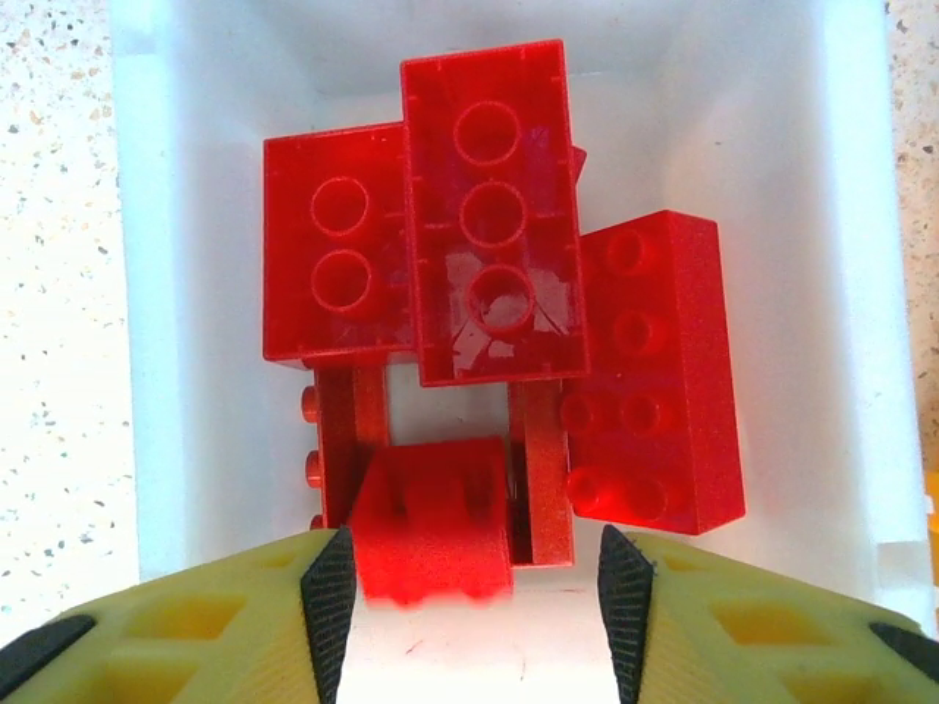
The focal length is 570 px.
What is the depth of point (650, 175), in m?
0.160
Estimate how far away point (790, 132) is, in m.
0.094
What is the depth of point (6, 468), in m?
0.173
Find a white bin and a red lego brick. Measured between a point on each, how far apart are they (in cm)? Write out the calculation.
White bin: at (738, 113), depth ≈ 11.2 cm
Red lego brick: at (490, 162), depth ≈ 10.4 cm
Offset across the image ≈ 5.1 cm
Depth offset = 11.2 - 10.4 = 0.8 cm
Total distance = √(offset across the image² + depth offset²) = √(5.1² + 0.8²) = 5.2 cm
